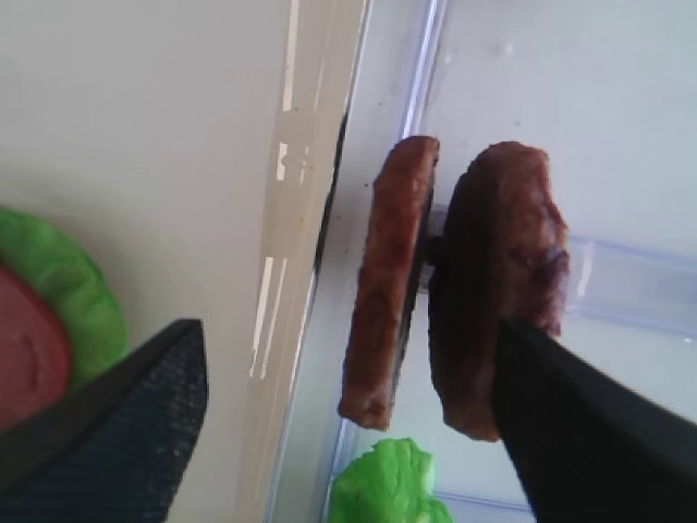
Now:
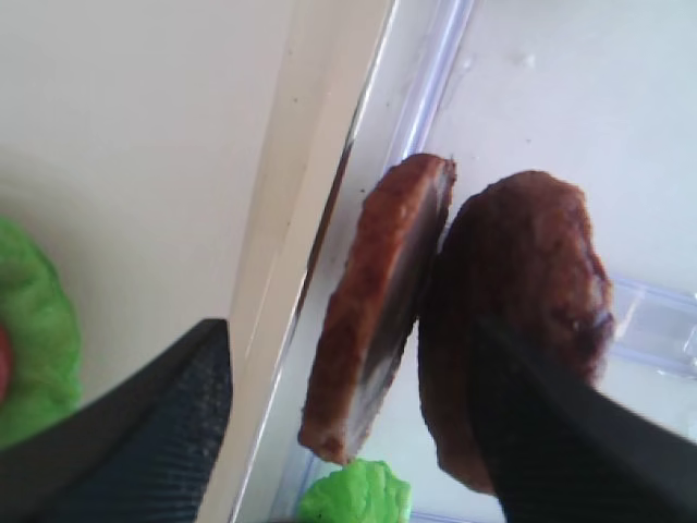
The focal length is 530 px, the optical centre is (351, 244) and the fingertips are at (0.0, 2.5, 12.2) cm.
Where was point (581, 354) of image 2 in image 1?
[537, 288]
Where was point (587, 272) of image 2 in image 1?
[541, 217]
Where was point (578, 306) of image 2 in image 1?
[531, 245]
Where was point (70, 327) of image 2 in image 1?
[117, 323]
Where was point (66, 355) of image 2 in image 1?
[116, 348]
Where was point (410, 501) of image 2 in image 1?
[431, 467]
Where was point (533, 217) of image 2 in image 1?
[499, 179]
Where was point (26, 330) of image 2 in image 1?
[81, 327]
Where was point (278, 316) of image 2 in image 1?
[297, 302]
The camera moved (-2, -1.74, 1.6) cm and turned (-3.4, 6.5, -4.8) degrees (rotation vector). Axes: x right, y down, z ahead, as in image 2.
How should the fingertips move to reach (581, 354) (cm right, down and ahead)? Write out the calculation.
Match in image 1: (537, 288)
Lens distortion: small
With the camera's turn undone = (537, 288) rotated by (3.4, -6.5, 4.8) degrees = (468, 268)
Shift in x = 468 - 581 = -113 px
Pixels from centre = 468 - 351 = 117 px
Depth = (focal length × move right - pixels from centre × move ahead) / shift = (530 × (-2) - 117 × 1.6) / (-113) = (-1060 - 187.2) / (-113) = -1247.2 / (-113) = 11.0 cm
Right of the camera = (x - centre x) × depth / focal length = (581 - 351) × 11.0 / 530 = 4.8 cm
Down from the camera = (y - centre y) × depth / focal length = (354 - 244) × 11.0 / 530 = 2.3 cm
From the fingertips = (right, down, depth) - fingertips = (4.8, 2.3, 11.0) - (0.0, 2.5, 12.2) = (4.8, -0.2, -1.2) cm
Would the fingertips close on that exact spot? maybe
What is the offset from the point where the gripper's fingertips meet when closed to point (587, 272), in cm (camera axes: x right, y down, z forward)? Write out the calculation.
Match in image 1: (541, 217)
Lens distortion: small
With the camera's turn undone = (541, 217) rotated by (3.4, -6.5, 4.8) degrees = (479, 200)
Shift in x = 479 - 587 = -108 px
Pixels from centre = 479 - 351 = 128 px
Depth = (focal length × move right - pixels from centre × move ahead) / shift = (530 × (-2) - 128 × 1.6) / (-108) = (-1060 - 204.8) / (-108) = -1264.8 / (-108) = 11.7 cm
Right of the camera = (x - centre x) × depth / focal length = (587 - 351) × 11.7 / 530 = 5.2 cm
Down from the camera = (y - centre y) × depth / focal length = (272 - 244) × 11.7 / 530 = 0.6 cm
From the fingertips = (right, down, depth) - fingertips = (5.2, 0.6, 11.7) - (0.0, 2.5, 12.2) = (5.2, -1.9, -0.5) cm
Would the fingertips close on that exact spot? no
